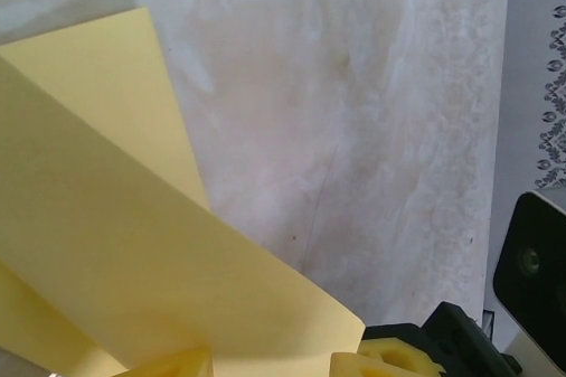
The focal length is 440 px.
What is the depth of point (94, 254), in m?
0.077
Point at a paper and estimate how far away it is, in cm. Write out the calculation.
Location: (131, 258)
Edges: (50, 301), (147, 169)
Apparent span = √((147 − 50)² + (301 − 169)²) = 164 px
Actual span ≈ 3.0 cm
Distance = focal length × actual span ÷ apparent span = 440 × 3.0 ÷ 164 = 8.0 cm
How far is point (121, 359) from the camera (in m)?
0.089
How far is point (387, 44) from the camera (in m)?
0.215
